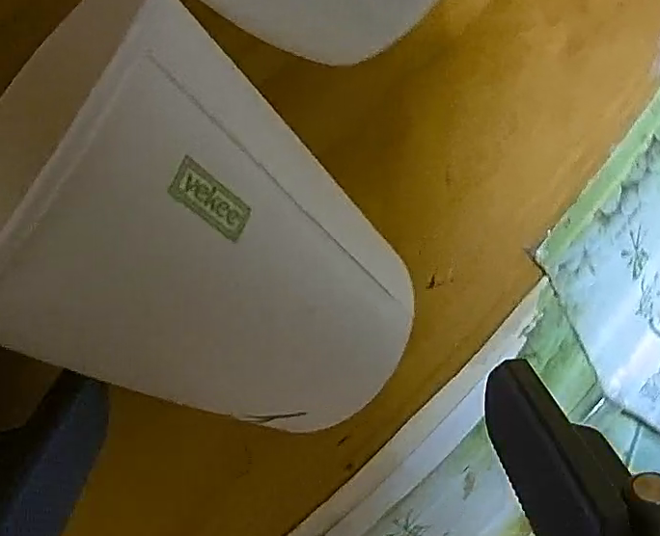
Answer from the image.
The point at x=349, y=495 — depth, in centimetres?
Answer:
20.5cm.
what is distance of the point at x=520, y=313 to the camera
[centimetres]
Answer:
21.0cm.
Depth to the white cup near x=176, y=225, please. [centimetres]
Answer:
7.9cm.
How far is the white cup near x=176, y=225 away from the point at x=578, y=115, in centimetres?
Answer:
16.1cm.
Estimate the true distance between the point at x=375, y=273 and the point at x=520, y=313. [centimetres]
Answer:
10.5cm.
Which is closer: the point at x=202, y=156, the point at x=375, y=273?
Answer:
The point at x=202, y=156.
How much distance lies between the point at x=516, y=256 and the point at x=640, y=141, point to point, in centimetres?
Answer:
7.5cm.
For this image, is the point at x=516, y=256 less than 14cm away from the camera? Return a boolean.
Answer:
False
